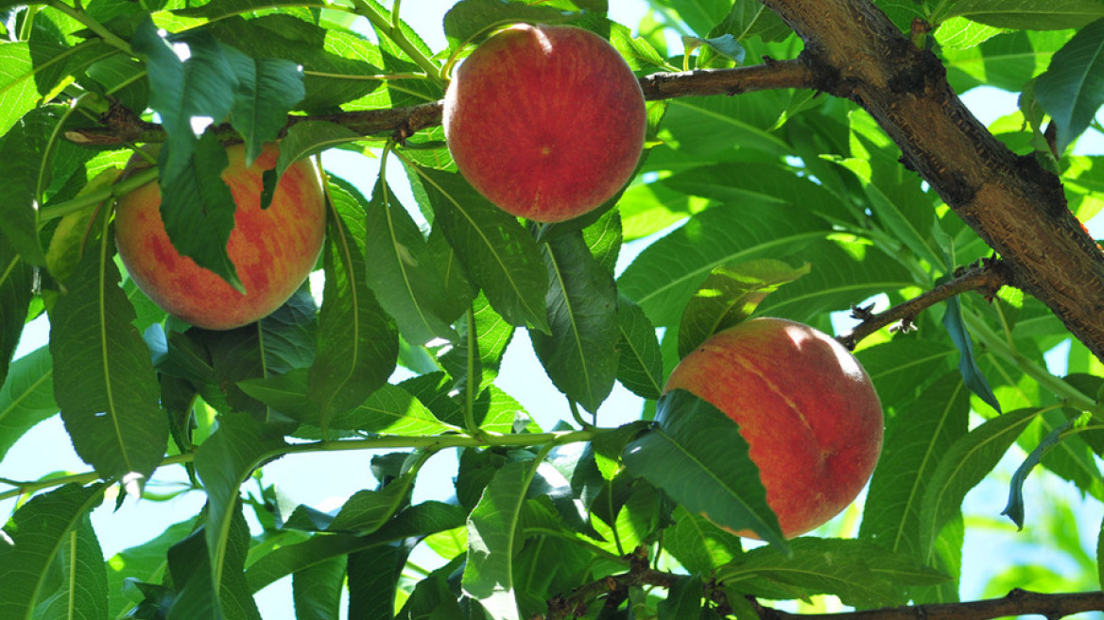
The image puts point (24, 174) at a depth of fifty-two centimetres.
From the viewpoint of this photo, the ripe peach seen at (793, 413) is fifty-five centimetres away.
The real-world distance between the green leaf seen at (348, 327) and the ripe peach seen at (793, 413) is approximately sixteen centimetres.
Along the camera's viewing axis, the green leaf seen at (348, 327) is fifty-seven centimetres out.
